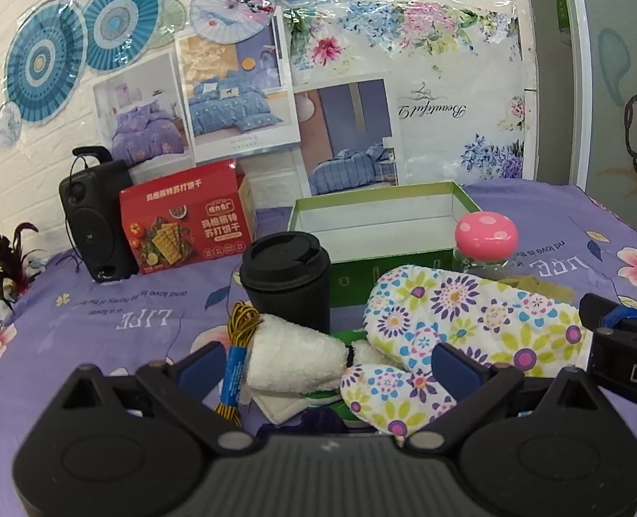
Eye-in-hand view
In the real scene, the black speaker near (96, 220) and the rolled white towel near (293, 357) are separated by 19.1 inches, point to point.
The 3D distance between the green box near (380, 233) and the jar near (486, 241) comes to 10.9 inches.
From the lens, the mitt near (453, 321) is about 8.7 inches away.
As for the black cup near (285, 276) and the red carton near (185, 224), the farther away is the red carton.
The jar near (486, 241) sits 10.7 inches from the camera.
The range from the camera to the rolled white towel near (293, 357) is 9.8 inches.
